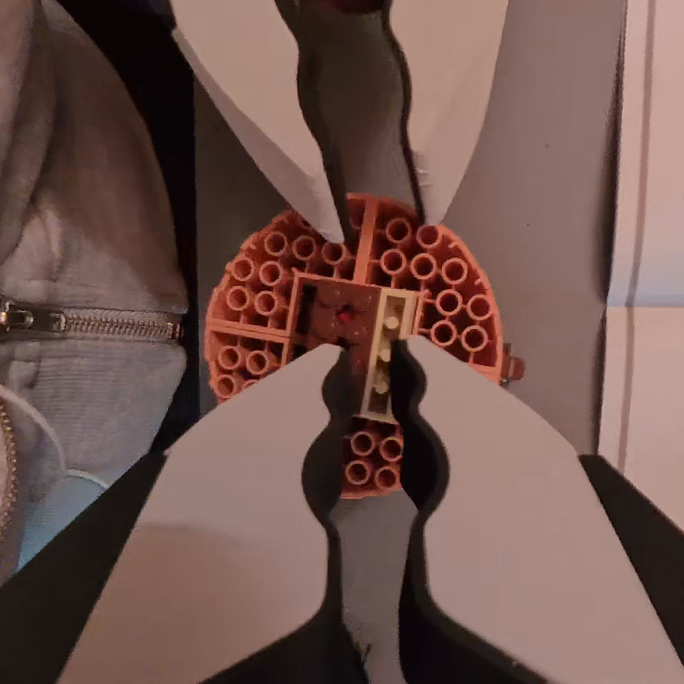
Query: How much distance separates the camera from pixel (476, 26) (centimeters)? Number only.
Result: 13
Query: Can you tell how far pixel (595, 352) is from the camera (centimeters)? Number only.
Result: 21
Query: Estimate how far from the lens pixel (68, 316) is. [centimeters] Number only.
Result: 22
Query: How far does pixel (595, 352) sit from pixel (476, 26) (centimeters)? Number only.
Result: 12
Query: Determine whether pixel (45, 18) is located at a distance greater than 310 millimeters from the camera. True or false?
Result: False
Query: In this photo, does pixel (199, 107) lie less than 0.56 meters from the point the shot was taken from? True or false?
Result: True
